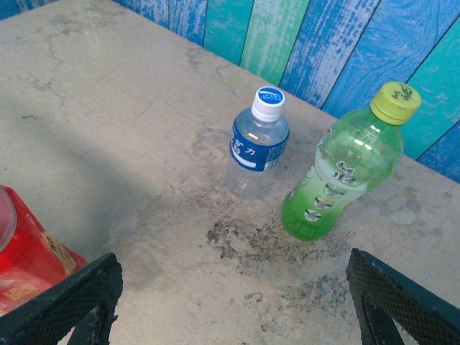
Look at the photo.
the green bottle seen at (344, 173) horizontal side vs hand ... right
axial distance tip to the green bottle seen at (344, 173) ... 15 centimetres
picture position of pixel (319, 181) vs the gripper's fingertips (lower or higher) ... higher
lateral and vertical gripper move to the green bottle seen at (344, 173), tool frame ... right 10 centimetres, then down 4 centimetres
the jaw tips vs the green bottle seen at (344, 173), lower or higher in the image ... lower
